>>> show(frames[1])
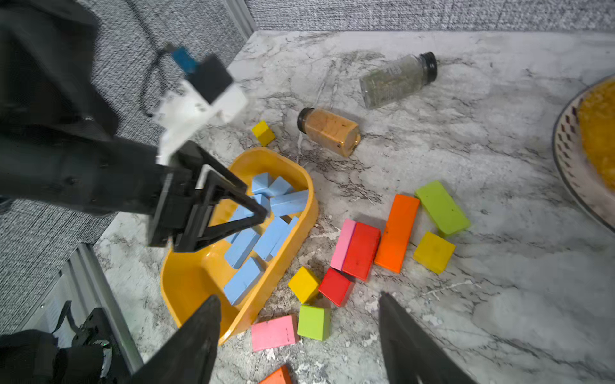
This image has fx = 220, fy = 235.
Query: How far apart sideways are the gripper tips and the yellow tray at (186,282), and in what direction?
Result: 180 millimeters left.
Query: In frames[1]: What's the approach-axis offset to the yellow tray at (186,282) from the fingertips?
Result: 176 millimeters.
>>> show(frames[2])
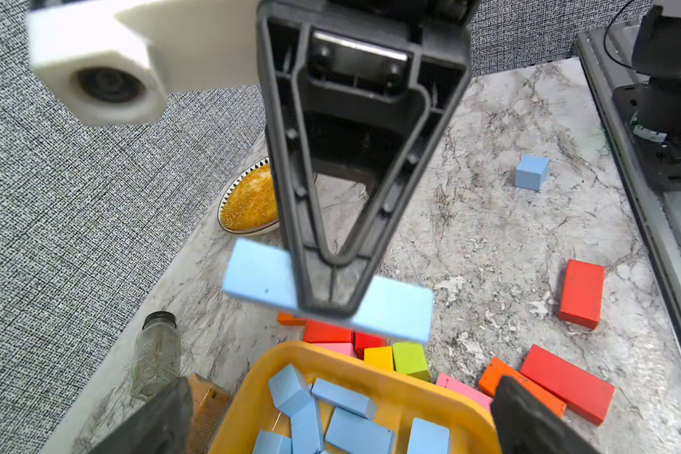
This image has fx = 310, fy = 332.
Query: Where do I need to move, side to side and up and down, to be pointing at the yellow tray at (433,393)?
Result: 75 millimeters right / 131 millimeters down.
